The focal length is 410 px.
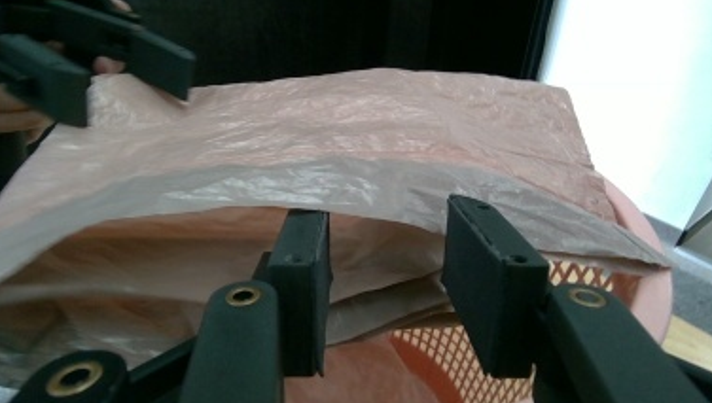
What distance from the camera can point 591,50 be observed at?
5.252 ft

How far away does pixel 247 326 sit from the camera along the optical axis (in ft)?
0.20

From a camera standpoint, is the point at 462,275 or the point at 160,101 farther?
the point at 160,101

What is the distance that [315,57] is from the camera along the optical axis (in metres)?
1.38

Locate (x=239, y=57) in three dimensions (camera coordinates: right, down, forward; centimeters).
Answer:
(-34.9, -43.1, 123.2)

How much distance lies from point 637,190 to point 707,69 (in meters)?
0.49

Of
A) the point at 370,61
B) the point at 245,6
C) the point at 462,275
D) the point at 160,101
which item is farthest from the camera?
the point at 370,61

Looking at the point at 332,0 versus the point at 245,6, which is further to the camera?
the point at 332,0

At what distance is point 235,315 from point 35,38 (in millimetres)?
230

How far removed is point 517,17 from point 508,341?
1.51 meters

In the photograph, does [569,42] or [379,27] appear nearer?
[379,27]

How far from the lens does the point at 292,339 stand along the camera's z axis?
7.6 cm

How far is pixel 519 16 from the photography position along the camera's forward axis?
134.4cm

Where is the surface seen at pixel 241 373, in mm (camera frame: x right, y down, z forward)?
(-15, 22, 53)

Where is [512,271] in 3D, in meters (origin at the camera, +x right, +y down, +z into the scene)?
(0.027, 0.012, 0.072)

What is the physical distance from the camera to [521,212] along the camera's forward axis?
0.462 ft

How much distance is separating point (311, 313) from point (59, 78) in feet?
0.45

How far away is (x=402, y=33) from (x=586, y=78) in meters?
0.78

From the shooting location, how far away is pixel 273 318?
0.205 ft

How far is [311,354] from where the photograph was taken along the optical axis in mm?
76

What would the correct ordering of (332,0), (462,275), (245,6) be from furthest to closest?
(332,0), (245,6), (462,275)

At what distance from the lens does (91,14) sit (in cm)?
21.2

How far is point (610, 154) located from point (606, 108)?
18.8cm
